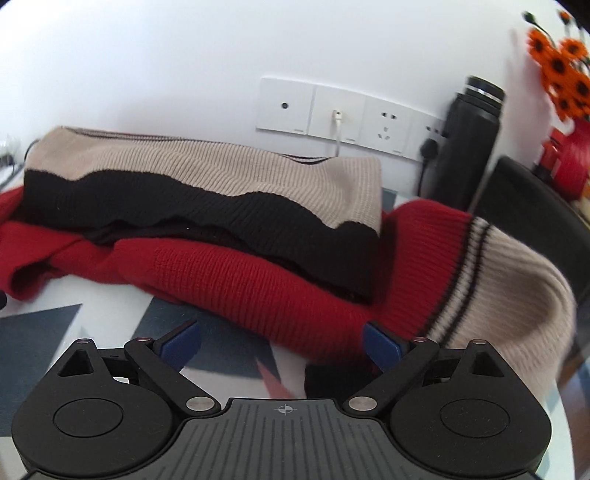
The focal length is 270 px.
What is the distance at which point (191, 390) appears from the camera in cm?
6.1

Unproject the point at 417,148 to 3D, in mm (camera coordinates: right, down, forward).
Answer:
(237, -186, 420)

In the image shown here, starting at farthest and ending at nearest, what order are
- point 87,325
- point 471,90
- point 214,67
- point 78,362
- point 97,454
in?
point 214,67 → point 471,90 → point 87,325 → point 78,362 → point 97,454

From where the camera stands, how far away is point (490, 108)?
271 mm

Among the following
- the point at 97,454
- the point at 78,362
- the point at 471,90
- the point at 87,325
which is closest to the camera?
the point at 97,454

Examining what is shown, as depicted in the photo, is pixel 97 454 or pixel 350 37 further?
pixel 350 37

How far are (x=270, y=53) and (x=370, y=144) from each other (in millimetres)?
226

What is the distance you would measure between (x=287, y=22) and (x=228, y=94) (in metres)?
0.156

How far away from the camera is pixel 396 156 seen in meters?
0.438

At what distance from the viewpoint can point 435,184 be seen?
0.398 m

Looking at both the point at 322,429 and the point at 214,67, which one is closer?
the point at 322,429

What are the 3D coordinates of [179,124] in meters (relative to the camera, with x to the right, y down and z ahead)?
(-0.184, -0.230, 0.430)

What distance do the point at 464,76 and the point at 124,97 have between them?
60.2cm

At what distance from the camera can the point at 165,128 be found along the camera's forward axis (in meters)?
0.434

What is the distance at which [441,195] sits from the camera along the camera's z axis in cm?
39.0

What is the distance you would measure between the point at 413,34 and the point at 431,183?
0.841ft

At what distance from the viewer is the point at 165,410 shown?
0.169 feet

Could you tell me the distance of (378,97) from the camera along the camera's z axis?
1.235 feet

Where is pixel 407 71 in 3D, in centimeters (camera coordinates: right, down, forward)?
(20.0, -29.2, 33.8)

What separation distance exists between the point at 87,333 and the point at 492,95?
22.48 inches

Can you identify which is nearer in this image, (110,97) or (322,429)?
(322,429)

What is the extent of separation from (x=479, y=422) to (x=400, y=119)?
18.36 inches

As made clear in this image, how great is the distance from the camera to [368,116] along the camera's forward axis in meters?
0.400
